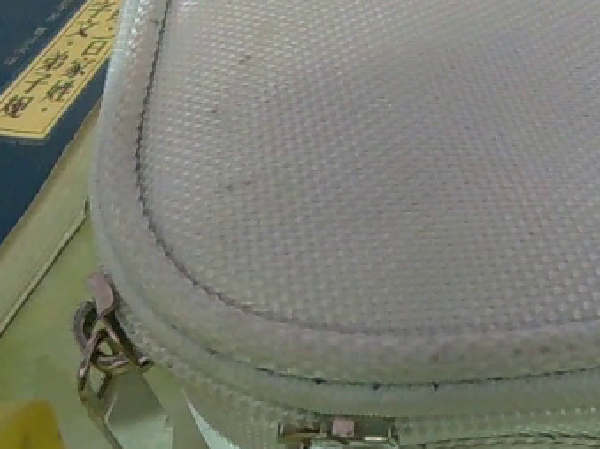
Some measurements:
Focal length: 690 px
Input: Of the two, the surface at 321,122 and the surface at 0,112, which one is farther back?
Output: The surface at 0,112.
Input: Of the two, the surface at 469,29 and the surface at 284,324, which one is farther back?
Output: The surface at 469,29.
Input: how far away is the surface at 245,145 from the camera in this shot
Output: Approx. 9.4 centimeters.
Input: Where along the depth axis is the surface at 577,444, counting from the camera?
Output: Approx. 8.9 centimeters.
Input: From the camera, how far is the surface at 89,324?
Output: Approx. 9.6 centimeters.
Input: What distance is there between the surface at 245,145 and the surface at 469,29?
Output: Approx. 4.1 centimeters.
